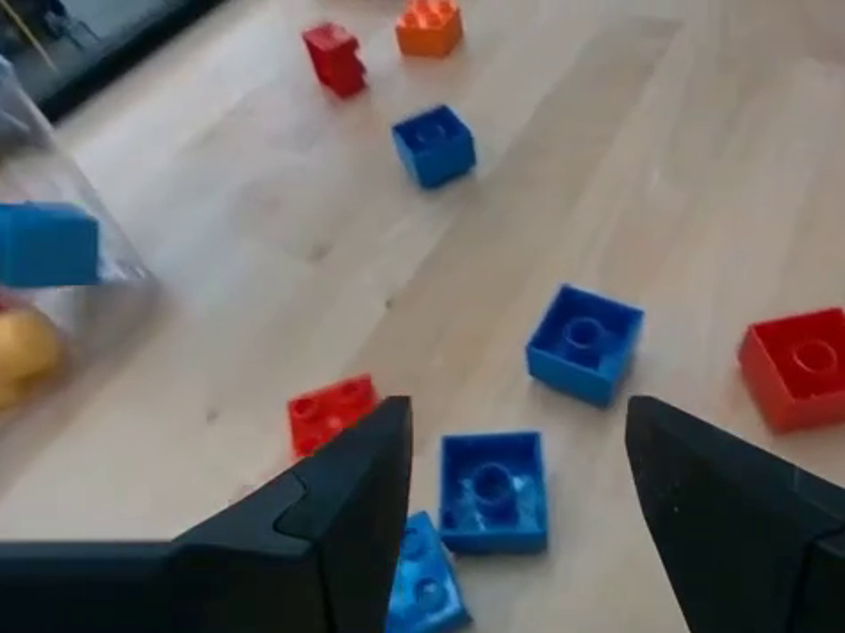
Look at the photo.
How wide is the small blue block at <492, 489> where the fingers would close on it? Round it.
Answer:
3 centimetres
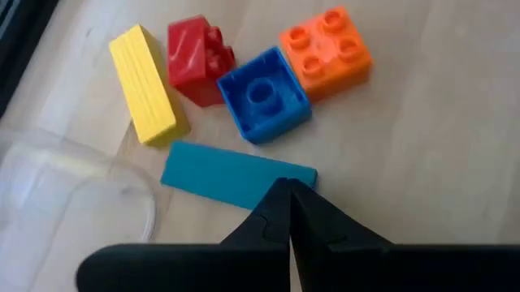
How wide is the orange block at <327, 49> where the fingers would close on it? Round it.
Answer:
3 centimetres
